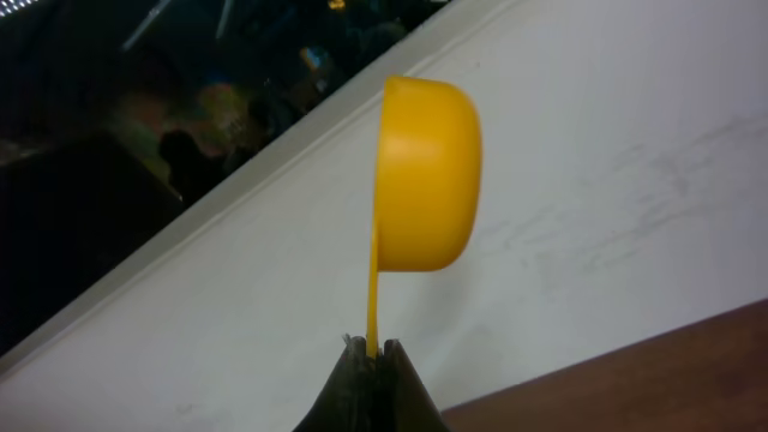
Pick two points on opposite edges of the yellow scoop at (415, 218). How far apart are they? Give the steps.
Physical span ≈ 2.8 cm
Edge pixels: (374, 216), (473, 223)
Span in pixels = √((473 - 374)² + (223 - 216)²) = 99 px
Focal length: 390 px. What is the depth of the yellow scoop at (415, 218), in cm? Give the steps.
Distance = focal length · physical span / span in pixels = 390 · 2.8 / 99 = 11.0 cm
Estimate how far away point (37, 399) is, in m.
0.612
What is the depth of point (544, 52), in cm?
30.5
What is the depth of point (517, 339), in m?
0.436
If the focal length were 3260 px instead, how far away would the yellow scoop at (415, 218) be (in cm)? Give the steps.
Distance = focal length · physical span / span in pixels = 3260 · 2.8 / 99 = 92.2 cm
